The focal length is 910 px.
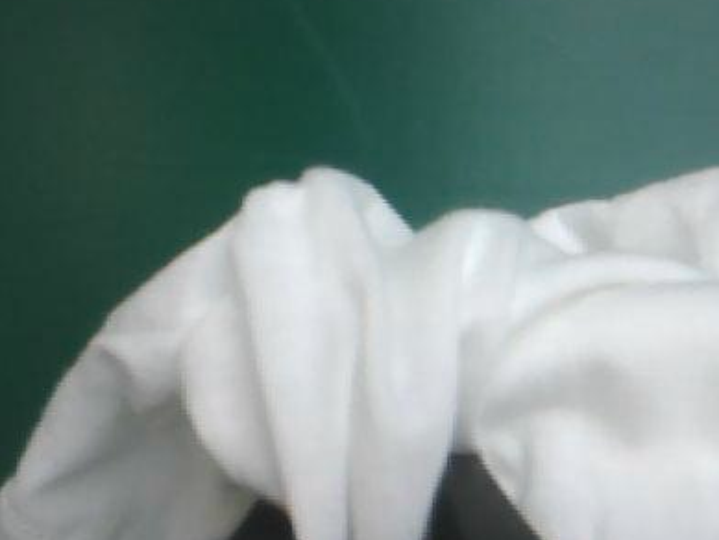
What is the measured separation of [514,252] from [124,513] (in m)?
0.069

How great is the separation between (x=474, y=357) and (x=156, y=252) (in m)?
0.087

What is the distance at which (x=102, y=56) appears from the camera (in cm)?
20.3

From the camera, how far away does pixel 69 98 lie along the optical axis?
20.1 cm

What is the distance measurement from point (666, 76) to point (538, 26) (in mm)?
28

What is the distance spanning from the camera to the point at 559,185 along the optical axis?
7.06 inches

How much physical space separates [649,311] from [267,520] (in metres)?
0.067

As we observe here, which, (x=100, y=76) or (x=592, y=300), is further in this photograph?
(x=100, y=76)

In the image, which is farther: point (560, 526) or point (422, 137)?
point (422, 137)

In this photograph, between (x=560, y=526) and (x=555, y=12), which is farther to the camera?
(x=555, y=12)

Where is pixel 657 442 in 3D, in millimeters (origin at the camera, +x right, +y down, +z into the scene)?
(42, 25, 130)

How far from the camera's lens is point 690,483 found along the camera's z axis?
0.421 feet

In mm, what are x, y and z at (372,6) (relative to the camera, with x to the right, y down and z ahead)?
(3, -56, 196)

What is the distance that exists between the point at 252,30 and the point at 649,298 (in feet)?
0.354

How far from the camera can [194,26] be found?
0.661ft

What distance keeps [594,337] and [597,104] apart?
69 mm

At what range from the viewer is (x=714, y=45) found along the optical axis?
18.2cm

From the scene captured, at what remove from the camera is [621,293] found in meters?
0.135

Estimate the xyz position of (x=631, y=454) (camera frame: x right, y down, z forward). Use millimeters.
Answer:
(38, 26, 129)

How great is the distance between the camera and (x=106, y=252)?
18.9cm

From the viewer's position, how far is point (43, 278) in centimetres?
18.9
